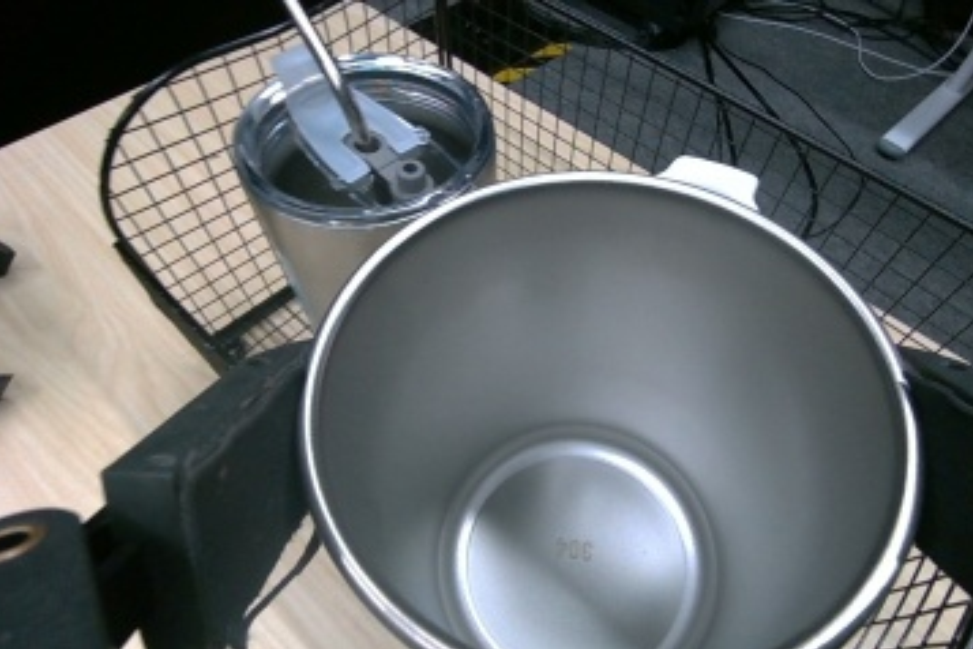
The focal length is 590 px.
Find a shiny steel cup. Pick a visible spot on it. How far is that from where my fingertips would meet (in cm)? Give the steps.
Where the fingertips would meet: at (585, 361), depth ≈ 11.2 cm
Shiny steel cup: at (611, 421), depth ≈ 13.0 cm
Ahead = object depth - fingertip depth = 13.0 - 11.2 = 1.8 cm
Right of the fingertips ≈ 0.7 cm
Down from the fingertips ≈ 1.4 cm
Straight-line distance = √(ahead² + right² + down²) = √(1.8² + 0.7² + 1.4²) = 2.4 cm
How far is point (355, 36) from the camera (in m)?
0.531
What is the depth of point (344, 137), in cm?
20.8
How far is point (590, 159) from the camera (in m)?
0.462
